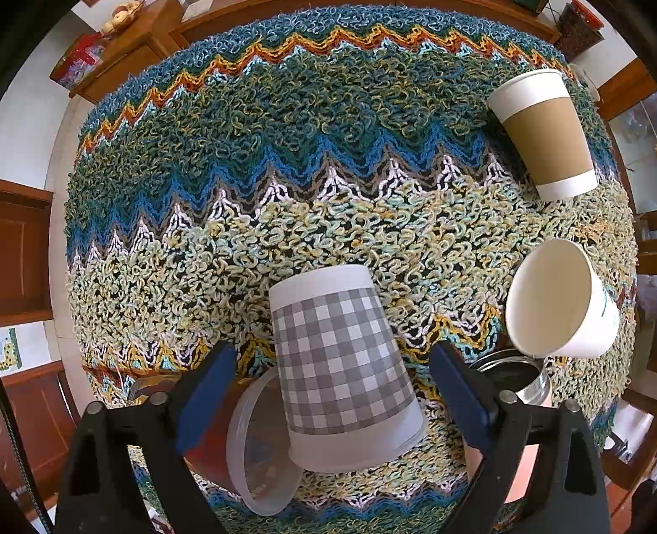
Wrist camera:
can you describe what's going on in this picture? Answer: a dark gripper with blue pads is reaching over a table covered with a multicoloured knitted-looking cloth. several cups are lying on it, including paper ones and a reddish-brown one with a pale rim. there's wooden furniture around the edges of the room.
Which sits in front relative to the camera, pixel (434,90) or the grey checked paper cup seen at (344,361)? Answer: the grey checked paper cup seen at (344,361)
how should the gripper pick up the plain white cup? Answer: squeeze it gently so the thin sides don't get crushed.
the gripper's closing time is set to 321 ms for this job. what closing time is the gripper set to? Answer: it's set to 321 ms.
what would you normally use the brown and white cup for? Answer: holding drinks like coffee
